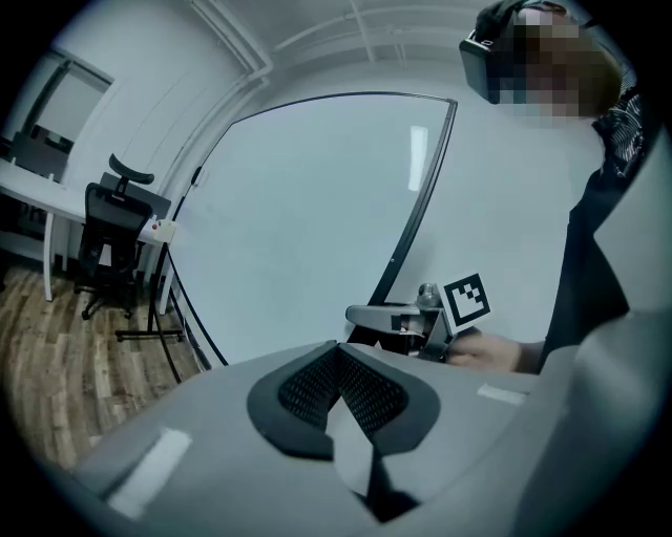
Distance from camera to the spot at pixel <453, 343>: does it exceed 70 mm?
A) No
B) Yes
B
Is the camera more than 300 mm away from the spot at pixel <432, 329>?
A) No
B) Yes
A
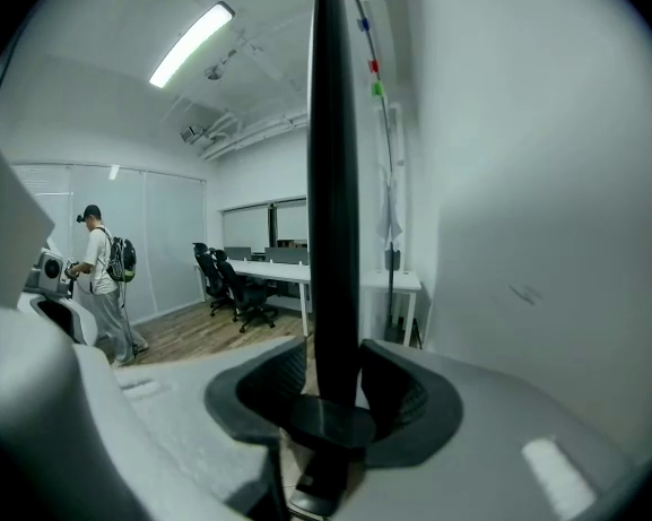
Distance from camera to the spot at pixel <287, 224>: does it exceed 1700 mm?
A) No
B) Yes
B
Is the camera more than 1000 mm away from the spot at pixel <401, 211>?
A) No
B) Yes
B
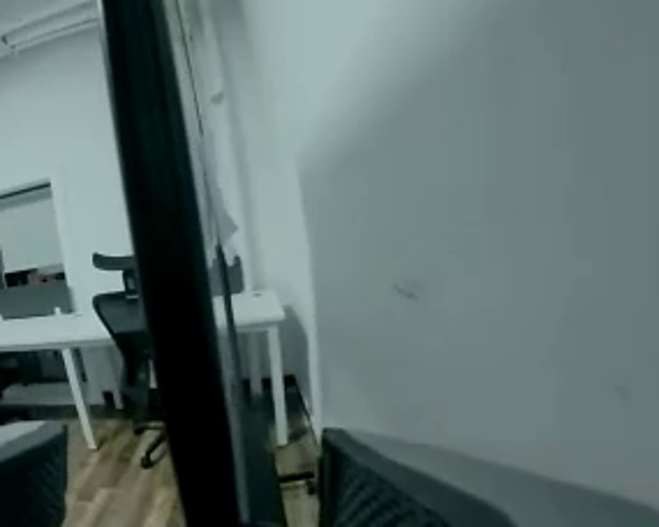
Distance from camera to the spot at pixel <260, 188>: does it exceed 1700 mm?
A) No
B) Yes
B
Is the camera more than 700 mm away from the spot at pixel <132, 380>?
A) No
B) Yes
B
